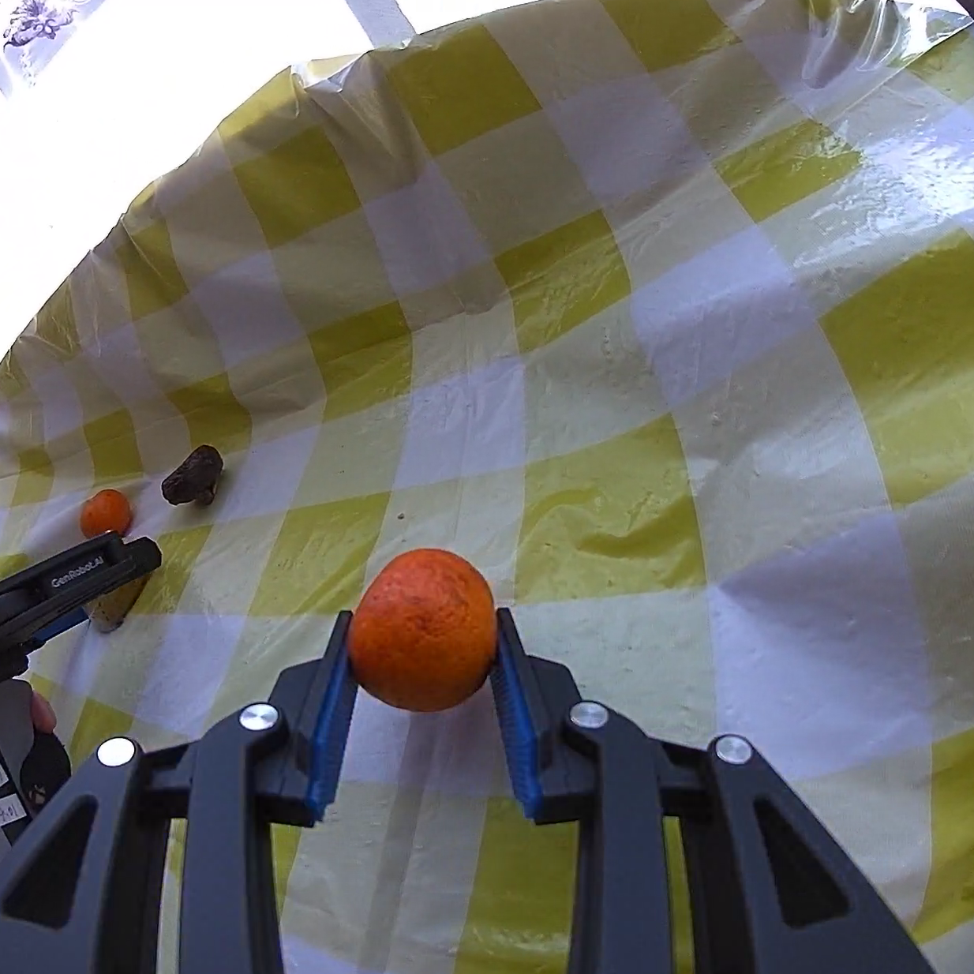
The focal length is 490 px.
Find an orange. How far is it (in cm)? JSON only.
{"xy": [426, 626], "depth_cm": 9.6}
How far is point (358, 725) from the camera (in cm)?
13.6
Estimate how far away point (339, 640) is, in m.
0.107
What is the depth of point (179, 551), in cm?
24.8
